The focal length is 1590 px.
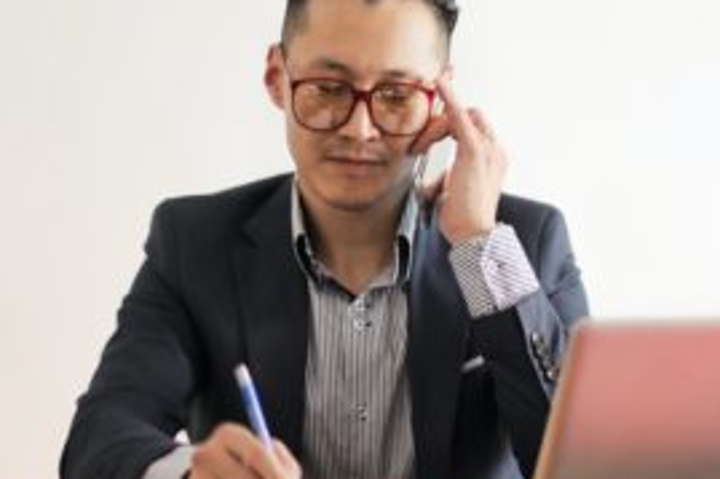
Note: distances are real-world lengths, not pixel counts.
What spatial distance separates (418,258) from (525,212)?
0.16 m

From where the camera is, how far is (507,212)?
2091 mm

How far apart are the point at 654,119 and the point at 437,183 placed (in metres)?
1.19

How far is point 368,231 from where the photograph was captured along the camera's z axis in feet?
6.85

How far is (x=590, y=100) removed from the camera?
313 centimetres

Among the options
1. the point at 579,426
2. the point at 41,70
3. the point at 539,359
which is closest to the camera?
the point at 579,426

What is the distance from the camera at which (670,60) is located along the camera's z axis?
3142 millimetres

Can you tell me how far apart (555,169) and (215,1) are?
743 millimetres

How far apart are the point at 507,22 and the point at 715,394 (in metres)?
1.97

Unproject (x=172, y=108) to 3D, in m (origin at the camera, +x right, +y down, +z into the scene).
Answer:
(-0.36, -0.25, 3.09)

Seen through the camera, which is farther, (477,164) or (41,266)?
(41,266)

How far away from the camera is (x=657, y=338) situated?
46.8 inches

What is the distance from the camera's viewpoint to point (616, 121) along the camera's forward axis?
3141 mm

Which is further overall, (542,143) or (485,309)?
(542,143)

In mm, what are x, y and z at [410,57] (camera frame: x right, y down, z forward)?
(64, -229, 1994)

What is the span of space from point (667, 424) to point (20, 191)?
6.74 feet

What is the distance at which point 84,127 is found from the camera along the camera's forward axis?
3.08 m

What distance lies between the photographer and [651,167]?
3.15 metres

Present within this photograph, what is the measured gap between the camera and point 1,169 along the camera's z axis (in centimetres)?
308

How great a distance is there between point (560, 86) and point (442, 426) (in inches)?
52.6

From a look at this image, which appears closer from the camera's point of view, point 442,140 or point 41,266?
point 442,140

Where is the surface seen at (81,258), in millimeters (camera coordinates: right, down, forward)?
(-536, 35, 3097)

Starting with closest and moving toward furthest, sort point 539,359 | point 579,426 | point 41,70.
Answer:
point 579,426 → point 539,359 → point 41,70
